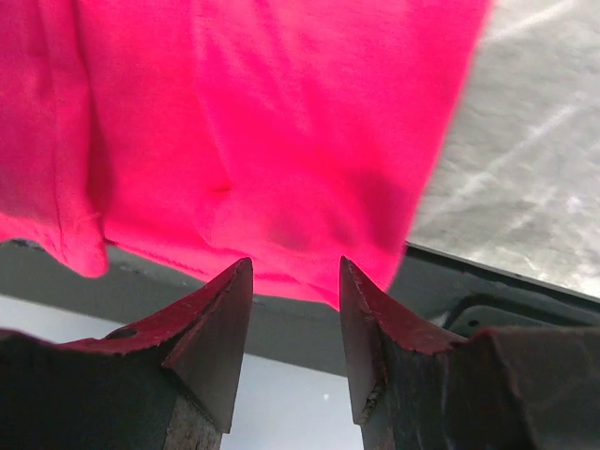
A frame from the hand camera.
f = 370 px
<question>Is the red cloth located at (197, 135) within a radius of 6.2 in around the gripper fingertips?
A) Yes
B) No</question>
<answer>A</answer>
